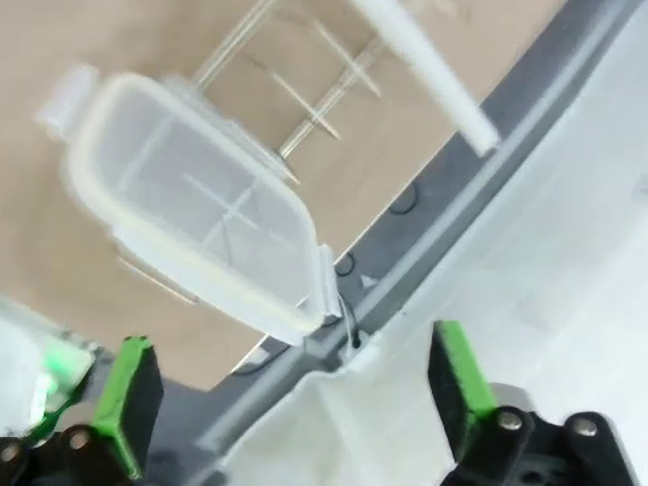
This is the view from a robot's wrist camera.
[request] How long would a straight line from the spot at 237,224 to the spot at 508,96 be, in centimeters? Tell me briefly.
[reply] distance from the spot at 237,224 to the spot at 508,96 is roughly 151.6 cm
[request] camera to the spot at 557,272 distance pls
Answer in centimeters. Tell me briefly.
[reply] The spot at 557,272 has a depth from the camera of 134.3 cm.
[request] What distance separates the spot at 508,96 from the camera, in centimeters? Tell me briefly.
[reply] The camera is separated from the spot at 508,96 by 154.8 cm.
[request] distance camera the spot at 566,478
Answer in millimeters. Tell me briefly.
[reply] The z-distance from the camera to the spot at 566,478 is 90 mm.
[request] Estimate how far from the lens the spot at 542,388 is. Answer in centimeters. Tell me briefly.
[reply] The depth of the spot at 542,388 is 120.1 cm.
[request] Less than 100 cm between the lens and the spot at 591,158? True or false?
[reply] False
